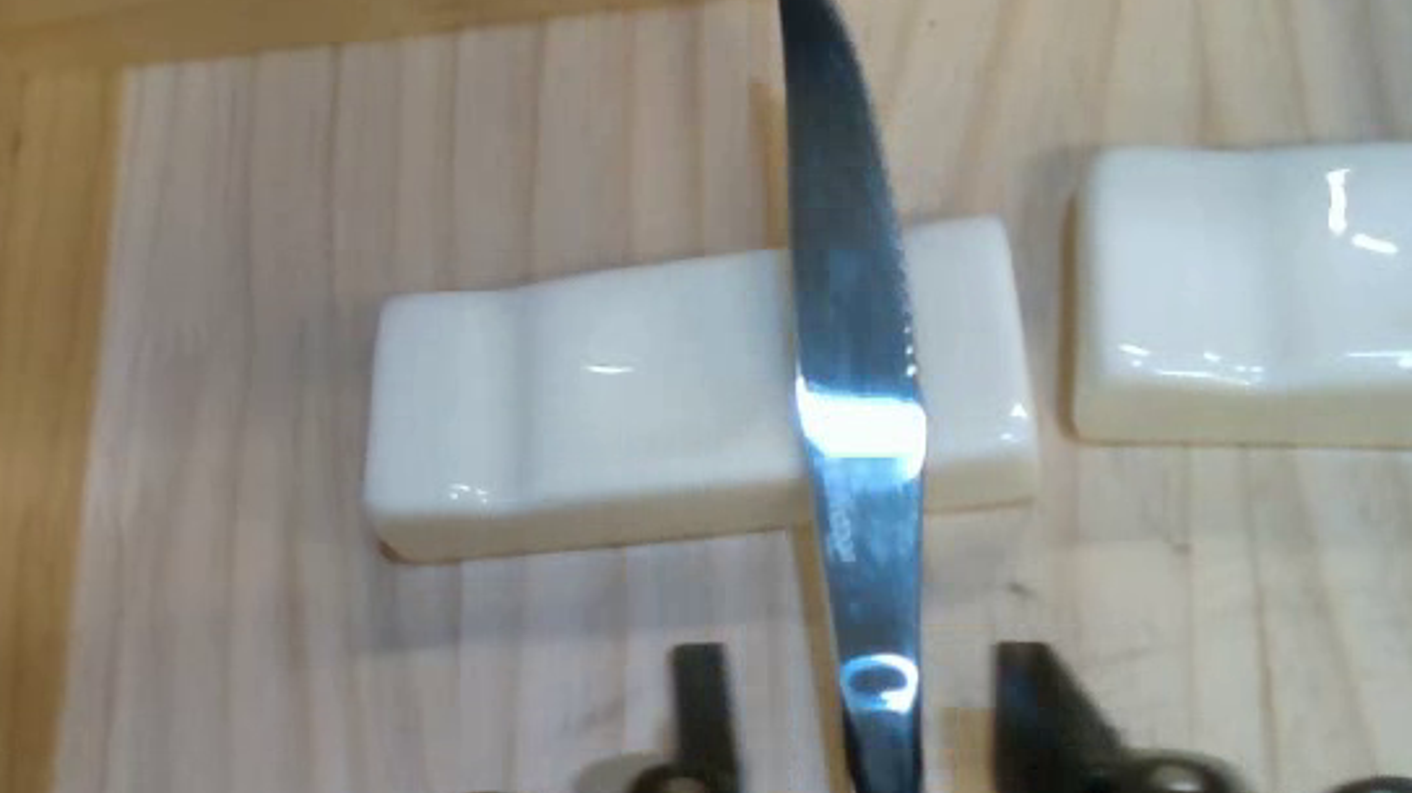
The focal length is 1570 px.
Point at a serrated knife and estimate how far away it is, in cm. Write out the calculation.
Position in the image: (854, 386)
Opposite edges: (808, 460), (924, 444)
Span in the image = √((924 − 808)² + (460 − 444)²) = 117 px
Actual span ≈ 1.7 cm
Distance from the camera = focal length × actual span / span in the image = 1570 × 1.7 / 117 = 22.8 cm
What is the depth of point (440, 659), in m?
0.26
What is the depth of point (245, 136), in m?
0.30
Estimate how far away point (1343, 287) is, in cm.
22.3
